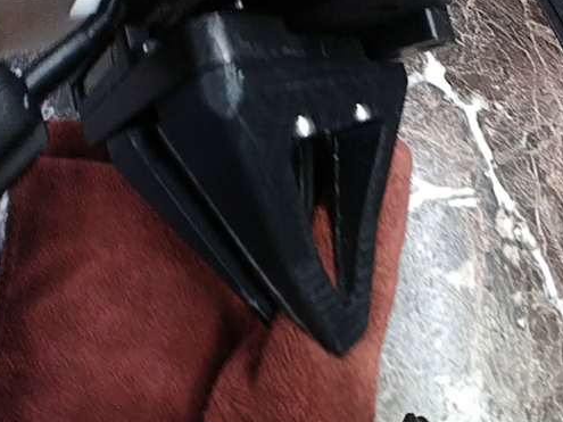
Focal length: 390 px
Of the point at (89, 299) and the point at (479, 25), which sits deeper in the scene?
The point at (479, 25)
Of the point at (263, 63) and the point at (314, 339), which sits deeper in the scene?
The point at (314, 339)
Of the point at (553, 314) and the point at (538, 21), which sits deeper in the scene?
The point at (538, 21)
